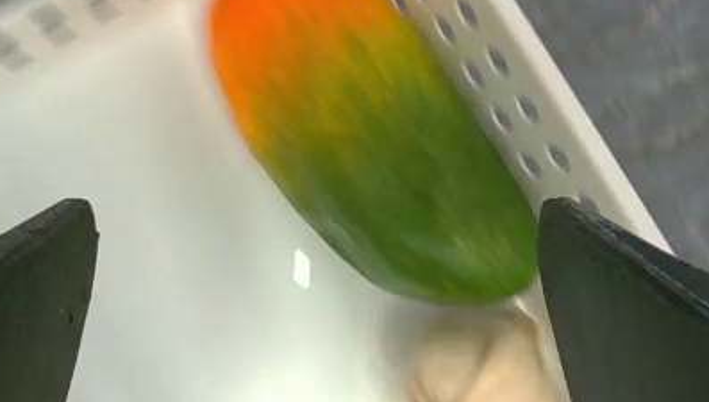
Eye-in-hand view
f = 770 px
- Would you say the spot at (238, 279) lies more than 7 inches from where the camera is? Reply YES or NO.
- YES.
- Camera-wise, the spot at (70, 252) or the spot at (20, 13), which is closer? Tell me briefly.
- Going with the spot at (70, 252).
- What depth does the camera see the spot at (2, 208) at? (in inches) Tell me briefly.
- Close to 9.2 inches.
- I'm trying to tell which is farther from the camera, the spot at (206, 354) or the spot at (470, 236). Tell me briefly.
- Looks like the spot at (206, 354).
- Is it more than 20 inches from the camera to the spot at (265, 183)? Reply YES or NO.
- NO.
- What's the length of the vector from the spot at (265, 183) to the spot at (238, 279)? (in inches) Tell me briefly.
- The distance is about 1.3 inches.
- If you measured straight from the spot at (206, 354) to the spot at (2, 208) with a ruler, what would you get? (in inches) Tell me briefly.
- ~3.1 inches
